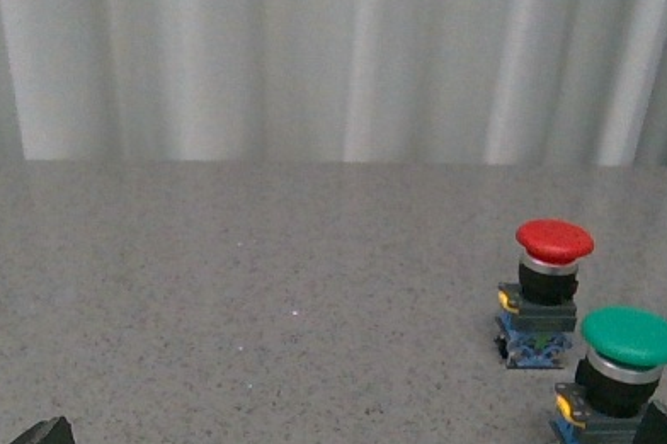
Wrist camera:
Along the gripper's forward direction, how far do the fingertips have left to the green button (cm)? 14.6
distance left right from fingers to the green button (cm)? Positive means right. 13.1
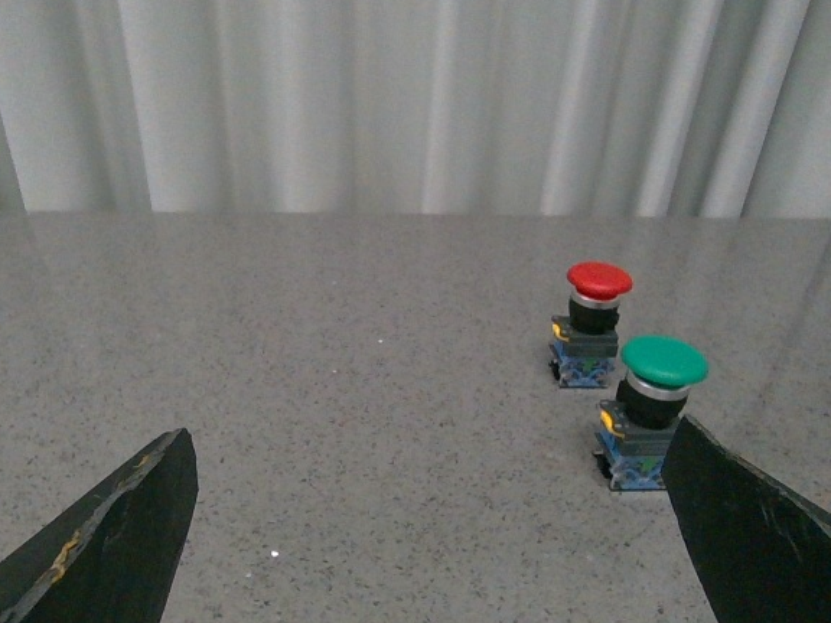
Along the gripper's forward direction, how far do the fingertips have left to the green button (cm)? 14.6
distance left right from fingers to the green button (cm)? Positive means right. 13.1
